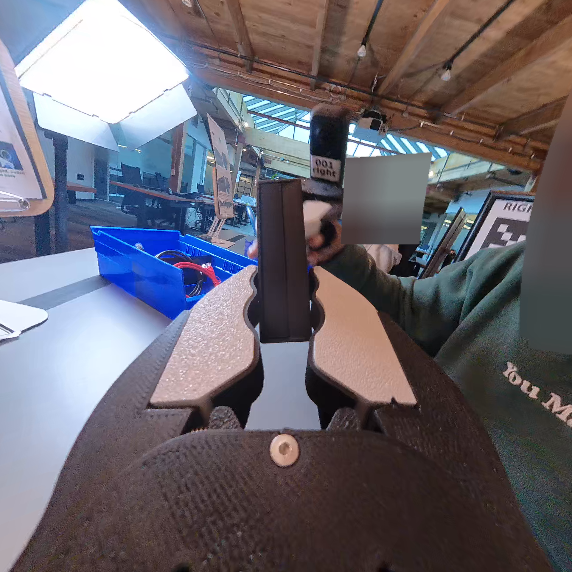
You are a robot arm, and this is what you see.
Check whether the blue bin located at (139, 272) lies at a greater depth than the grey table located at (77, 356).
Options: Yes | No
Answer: Yes
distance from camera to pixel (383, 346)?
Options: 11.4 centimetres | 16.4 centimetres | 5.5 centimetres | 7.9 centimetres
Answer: 7.9 centimetres
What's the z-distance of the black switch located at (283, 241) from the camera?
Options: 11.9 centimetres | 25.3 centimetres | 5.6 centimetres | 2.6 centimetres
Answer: 11.9 centimetres
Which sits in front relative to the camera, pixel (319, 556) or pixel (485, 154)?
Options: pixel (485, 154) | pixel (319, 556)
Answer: pixel (319, 556)
